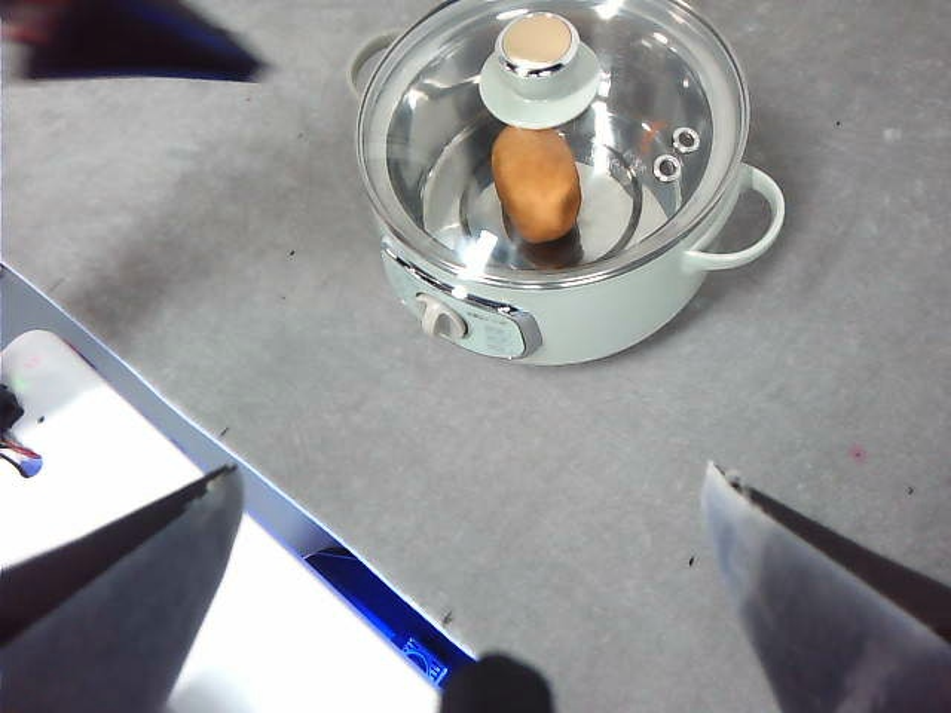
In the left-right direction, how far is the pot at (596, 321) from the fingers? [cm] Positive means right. 6.9
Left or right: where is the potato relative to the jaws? right
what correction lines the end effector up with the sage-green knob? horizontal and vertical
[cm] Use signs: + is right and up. 2.7, 8.9
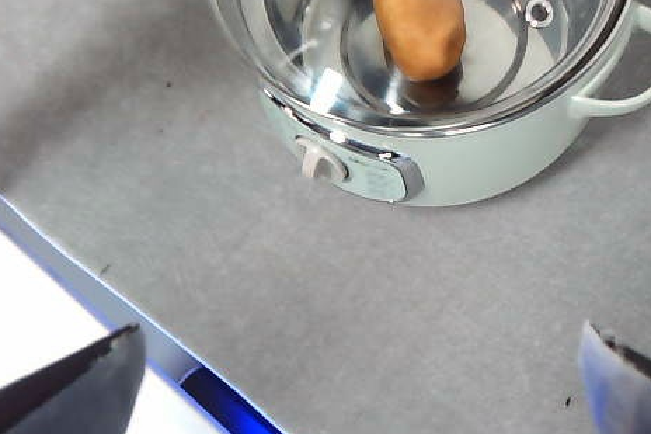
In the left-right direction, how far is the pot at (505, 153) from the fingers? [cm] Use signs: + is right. 7.9
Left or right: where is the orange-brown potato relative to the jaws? right
